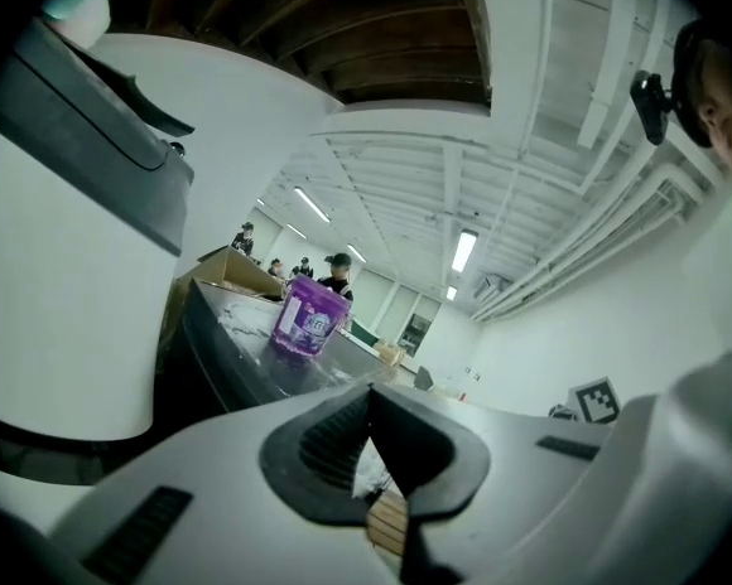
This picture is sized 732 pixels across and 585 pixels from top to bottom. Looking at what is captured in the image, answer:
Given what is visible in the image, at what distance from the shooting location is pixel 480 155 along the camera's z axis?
1.332m

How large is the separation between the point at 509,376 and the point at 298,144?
3.681 metres

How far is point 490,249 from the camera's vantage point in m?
2.410

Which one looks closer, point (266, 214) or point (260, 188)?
point (260, 188)

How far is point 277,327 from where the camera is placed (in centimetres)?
43.5

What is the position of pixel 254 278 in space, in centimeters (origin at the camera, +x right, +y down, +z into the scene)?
(-71.1, -9.2, 111.3)

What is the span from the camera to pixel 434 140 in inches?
46.33

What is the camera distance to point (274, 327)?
48.5 centimetres

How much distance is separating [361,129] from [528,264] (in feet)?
8.654

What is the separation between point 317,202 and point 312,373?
13.812ft

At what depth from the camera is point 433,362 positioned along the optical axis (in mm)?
4249

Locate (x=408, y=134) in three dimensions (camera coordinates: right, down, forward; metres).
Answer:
(0.337, -1.272, 1.247)

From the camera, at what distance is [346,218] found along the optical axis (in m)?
4.063

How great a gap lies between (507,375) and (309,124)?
3.784m

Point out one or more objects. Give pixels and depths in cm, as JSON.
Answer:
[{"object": "tub", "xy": [308, 319], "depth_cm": 41.7}]

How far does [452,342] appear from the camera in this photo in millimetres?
4187

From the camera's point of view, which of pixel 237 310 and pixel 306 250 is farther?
pixel 306 250

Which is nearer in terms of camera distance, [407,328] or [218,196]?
[218,196]
